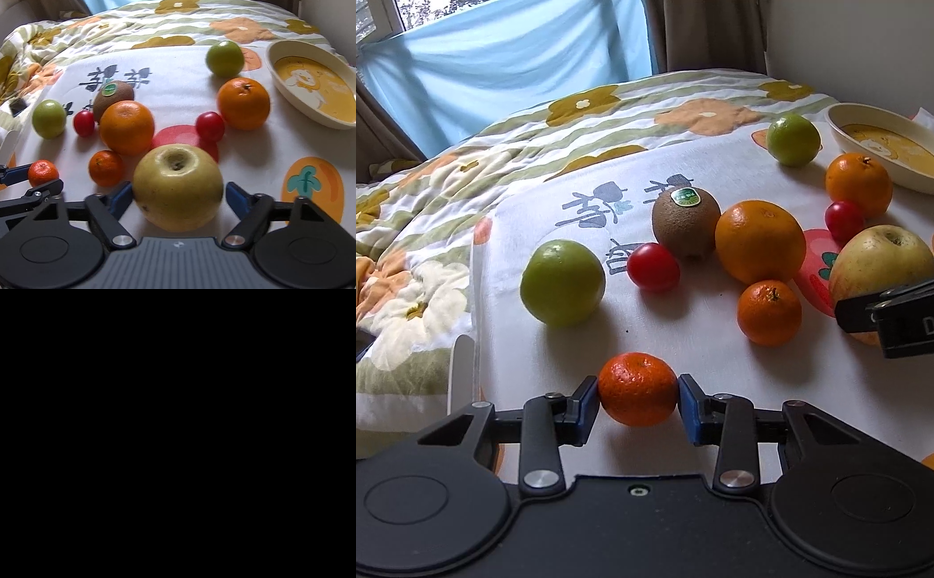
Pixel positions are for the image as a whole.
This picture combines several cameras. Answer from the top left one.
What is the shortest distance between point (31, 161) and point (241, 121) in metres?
0.282

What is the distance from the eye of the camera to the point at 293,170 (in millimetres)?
178

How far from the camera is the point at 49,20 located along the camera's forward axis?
1.127 meters

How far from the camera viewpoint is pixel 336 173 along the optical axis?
167 mm

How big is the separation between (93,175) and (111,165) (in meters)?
0.023

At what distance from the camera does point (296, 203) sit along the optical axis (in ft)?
0.254

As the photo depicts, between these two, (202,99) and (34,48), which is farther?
(34,48)

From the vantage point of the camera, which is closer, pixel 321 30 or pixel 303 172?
pixel 303 172

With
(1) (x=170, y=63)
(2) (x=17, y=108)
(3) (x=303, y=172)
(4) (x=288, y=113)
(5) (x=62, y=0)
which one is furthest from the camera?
(5) (x=62, y=0)

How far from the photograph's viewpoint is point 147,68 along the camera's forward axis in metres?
0.292

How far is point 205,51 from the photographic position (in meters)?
0.306

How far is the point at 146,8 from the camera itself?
0.946 m

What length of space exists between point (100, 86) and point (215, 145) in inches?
8.11

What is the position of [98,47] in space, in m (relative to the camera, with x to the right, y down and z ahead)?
(-0.373, -0.451, 0.757)

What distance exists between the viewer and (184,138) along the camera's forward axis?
0.701ft

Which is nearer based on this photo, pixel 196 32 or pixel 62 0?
pixel 196 32

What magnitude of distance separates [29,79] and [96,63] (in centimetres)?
70.5

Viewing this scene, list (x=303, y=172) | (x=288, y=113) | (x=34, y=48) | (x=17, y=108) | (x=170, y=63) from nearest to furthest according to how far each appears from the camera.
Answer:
(x=303, y=172), (x=288, y=113), (x=170, y=63), (x=17, y=108), (x=34, y=48)

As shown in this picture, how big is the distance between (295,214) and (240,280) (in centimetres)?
4.6

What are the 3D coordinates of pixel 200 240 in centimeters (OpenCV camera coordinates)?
(0.8, 3.3, 5.9)

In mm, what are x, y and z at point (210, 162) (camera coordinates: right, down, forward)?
(21, 12, 123)

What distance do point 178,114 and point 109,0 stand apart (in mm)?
1599

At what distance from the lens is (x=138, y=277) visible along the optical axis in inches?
1.63
